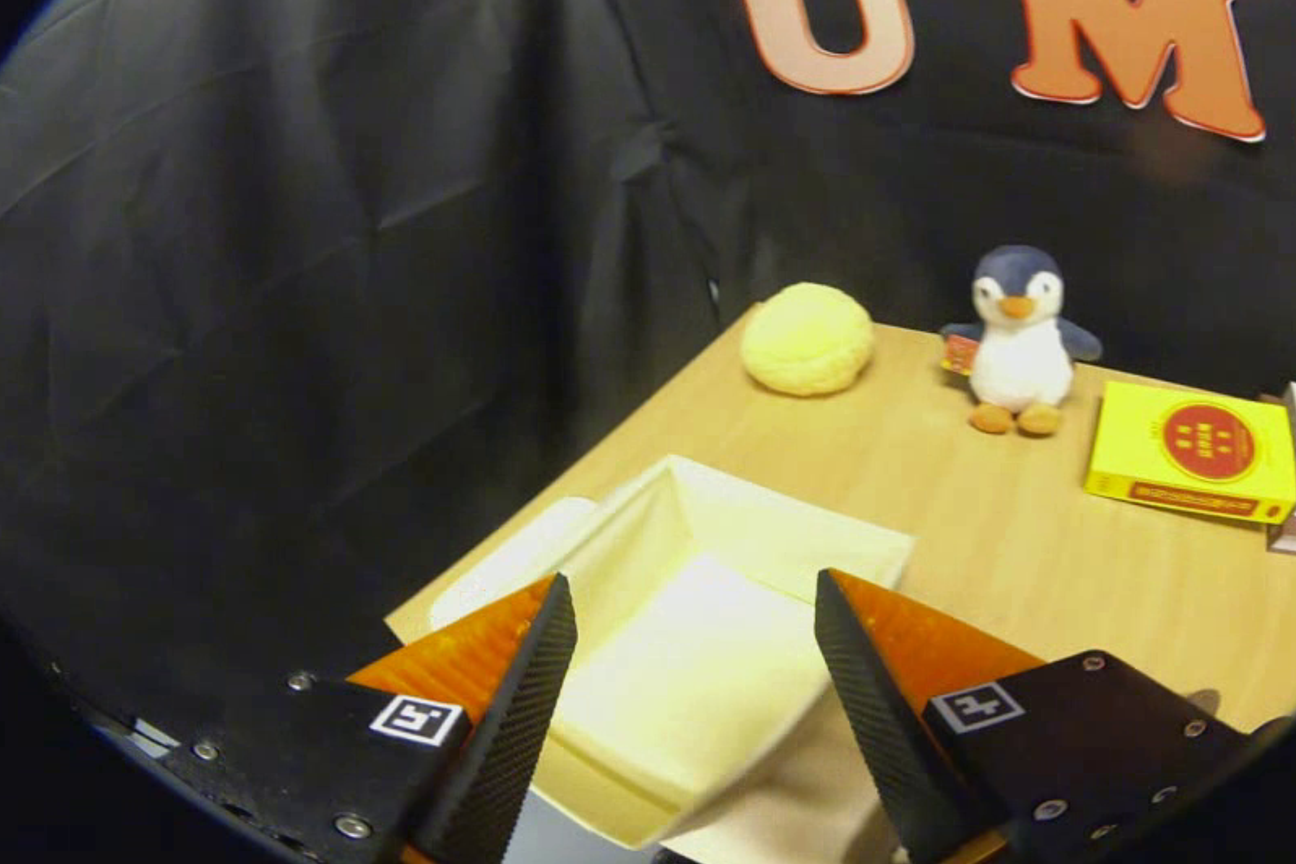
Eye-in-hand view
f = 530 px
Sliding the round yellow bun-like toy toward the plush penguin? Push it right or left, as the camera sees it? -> right
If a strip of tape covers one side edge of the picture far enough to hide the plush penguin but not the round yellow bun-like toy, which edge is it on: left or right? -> right
